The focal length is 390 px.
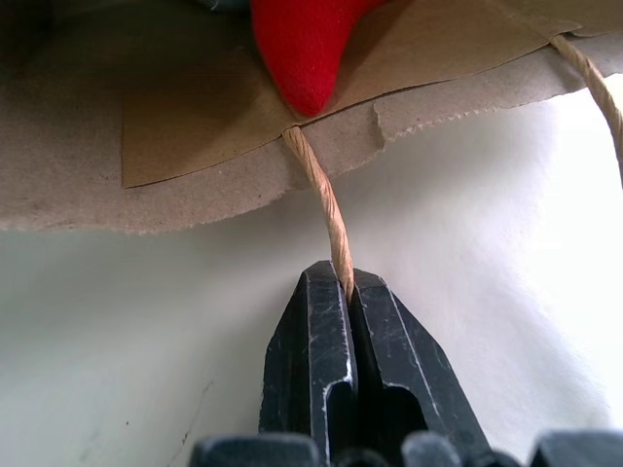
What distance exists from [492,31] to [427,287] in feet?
0.25

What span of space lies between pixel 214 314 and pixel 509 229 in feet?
0.30

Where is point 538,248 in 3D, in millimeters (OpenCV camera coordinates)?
(70, 4, 113)

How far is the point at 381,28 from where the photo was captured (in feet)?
0.38

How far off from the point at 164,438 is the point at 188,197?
6.1 cm

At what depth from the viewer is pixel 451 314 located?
10.4 cm

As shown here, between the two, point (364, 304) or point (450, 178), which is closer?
point (364, 304)

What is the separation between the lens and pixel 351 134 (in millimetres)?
101

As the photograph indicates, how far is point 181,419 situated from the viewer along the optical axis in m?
0.10

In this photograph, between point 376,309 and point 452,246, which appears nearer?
point 376,309

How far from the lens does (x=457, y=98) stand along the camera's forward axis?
0.328ft

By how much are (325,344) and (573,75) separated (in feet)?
0.32

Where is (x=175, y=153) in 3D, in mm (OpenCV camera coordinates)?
(-35, -22, 103)

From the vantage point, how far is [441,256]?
0.11 meters

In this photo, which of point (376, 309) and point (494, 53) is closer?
point (376, 309)

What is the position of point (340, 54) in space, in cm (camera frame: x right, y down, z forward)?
(0.9, -5.0, 10.5)

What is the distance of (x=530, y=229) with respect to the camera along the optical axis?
11.7 centimetres

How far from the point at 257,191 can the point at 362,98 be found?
1.49 inches

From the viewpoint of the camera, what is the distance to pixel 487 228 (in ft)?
0.39

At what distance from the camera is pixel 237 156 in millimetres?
102

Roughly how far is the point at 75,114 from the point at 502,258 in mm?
132
